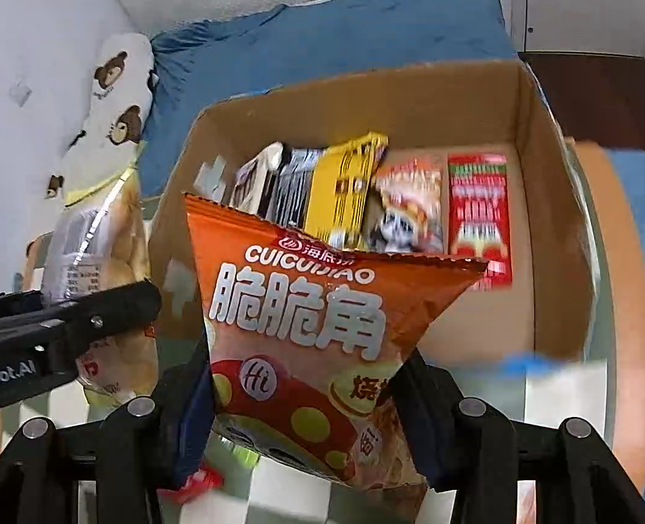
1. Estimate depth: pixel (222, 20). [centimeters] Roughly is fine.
134 centimeters
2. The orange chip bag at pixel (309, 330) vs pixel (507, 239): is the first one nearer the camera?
yes
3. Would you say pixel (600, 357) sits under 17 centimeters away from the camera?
no
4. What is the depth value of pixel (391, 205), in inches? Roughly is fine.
13 inches
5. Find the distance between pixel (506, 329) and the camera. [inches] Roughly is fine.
11 inches
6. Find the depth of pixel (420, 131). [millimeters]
355 millimeters
